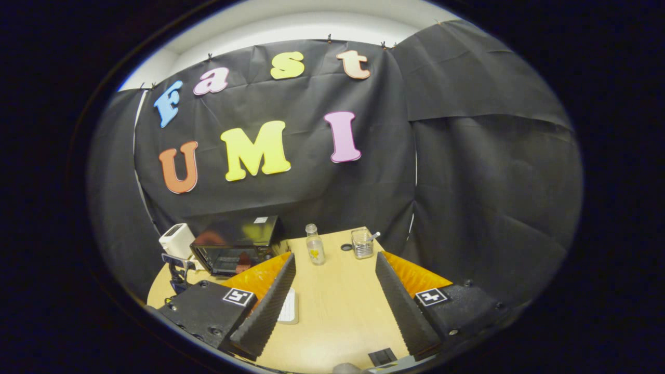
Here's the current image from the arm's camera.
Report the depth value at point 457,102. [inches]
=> 19.0 inches
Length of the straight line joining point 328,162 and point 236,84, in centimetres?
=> 77.5 centimetres
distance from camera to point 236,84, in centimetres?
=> 63.2 centimetres
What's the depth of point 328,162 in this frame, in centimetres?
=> 84.5 centimetres
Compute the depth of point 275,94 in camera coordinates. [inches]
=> 27.9 inches
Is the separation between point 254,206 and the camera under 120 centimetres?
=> yep
